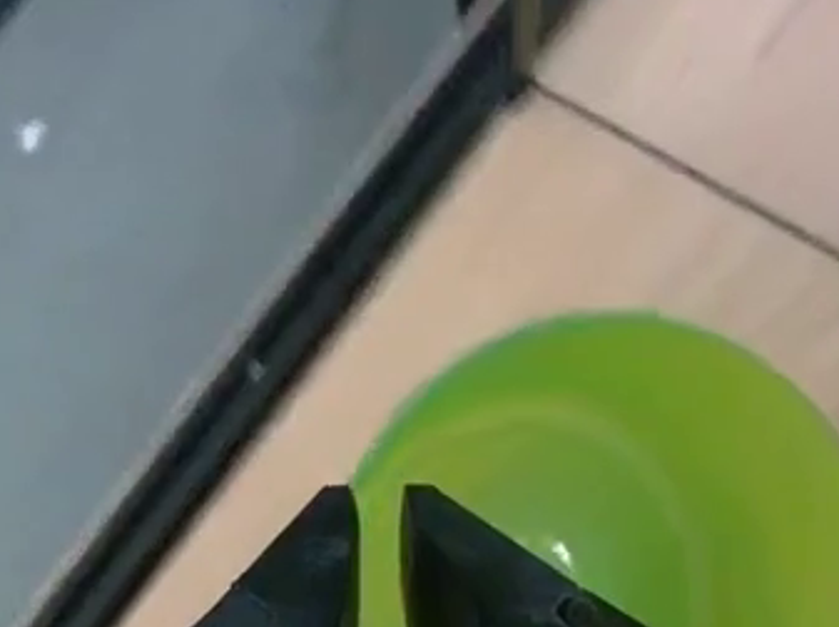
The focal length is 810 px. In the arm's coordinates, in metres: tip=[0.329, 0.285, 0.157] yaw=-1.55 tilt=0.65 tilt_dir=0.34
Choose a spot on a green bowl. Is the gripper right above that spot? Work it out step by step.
Green bowl: pixel (616, 434)
Spot straight below the gripper: (451, 569)
Gap right in the image ≈ 0.043 m
Gap up in the image ≈ 0.030 m
Image right, in the arm's axes = (cos(yaw), sin(yaw)) = (cos(-1.55), sin(-1.55)) = (0.021, -1.000)
Image up, in the arm's axes = (-sin(yaw), cos(yaw)) = (1.000, 0.021)
Move = gap right × image right + gap up × image up = 0.043 × (0.021, -1.000) + 0.030 × (1.000, 0.021) = (0.031, -0.042) m
New position = tip + move = (0.329, 0.285) + (0.031, -0.042) = (0.360, 0.243) m
Length of the move = √(0.031² + (-0.042)²) = 0.052 m
Lined up (within 0.02 m)? 0.052 ≥ 0.02, so no
